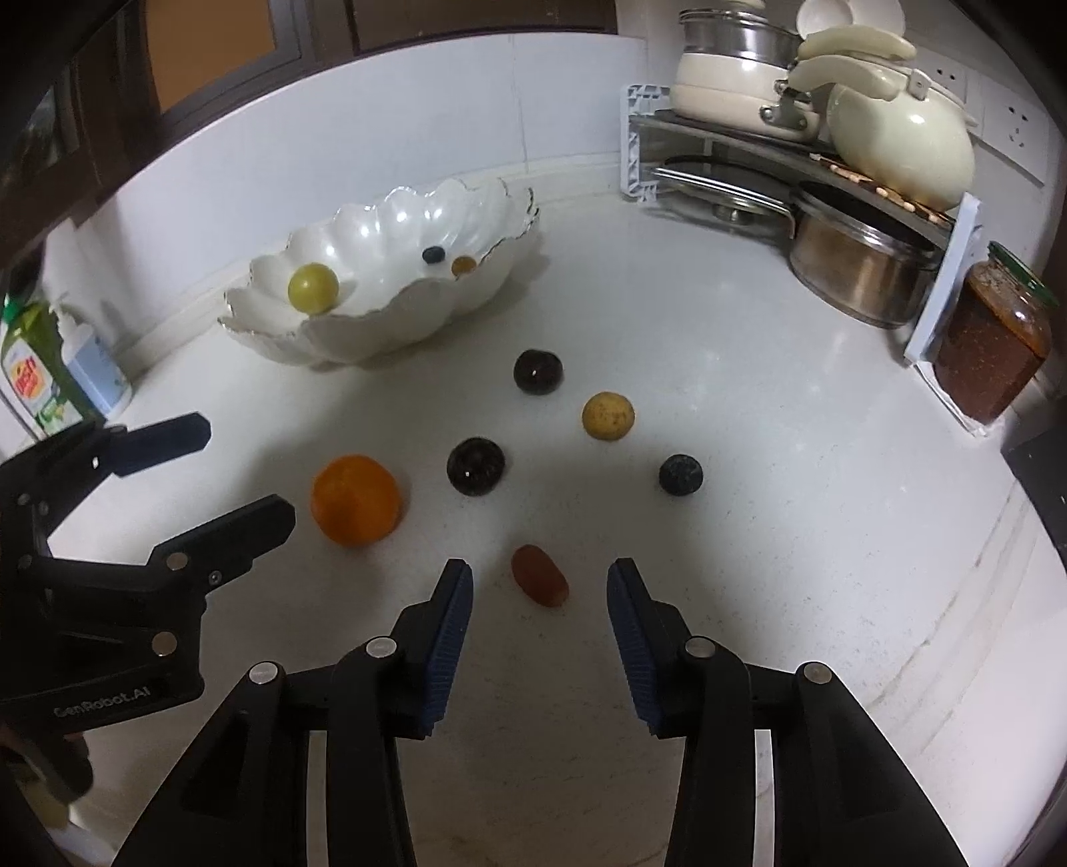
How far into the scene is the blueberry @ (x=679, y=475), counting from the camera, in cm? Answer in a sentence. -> The camera sees the blueberry @ (x=679, y=475) at a depth of 18.7 centimeters.
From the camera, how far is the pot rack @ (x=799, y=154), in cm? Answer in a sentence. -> Looking through the camera, the pot rack @ (x=799, y=154) is about 24.0 centimeters away.
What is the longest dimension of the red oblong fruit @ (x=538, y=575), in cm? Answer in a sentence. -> Taking its longest dimension, the red oblong fruit @ (x=538, y=575) measures about 3.0 centimeters.
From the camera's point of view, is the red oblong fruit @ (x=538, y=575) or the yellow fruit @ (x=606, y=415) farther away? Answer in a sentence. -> Comparing the yellow fruit @ (x=606, y=415) with the red oblong fruit @ (x=538, y=575), the object at greater depth is the yellow fruit.
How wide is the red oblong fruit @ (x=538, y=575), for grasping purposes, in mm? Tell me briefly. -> Measured across, the red oblong fruit @ (x=538, y=575) comes to 18 millimeters.
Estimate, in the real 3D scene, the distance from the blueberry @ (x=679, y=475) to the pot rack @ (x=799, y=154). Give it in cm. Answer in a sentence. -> A straight line from the blueberry @ (x=679, y=475) to the pot rack @ (x=799, y=154) would be 33.8 centimeters long.
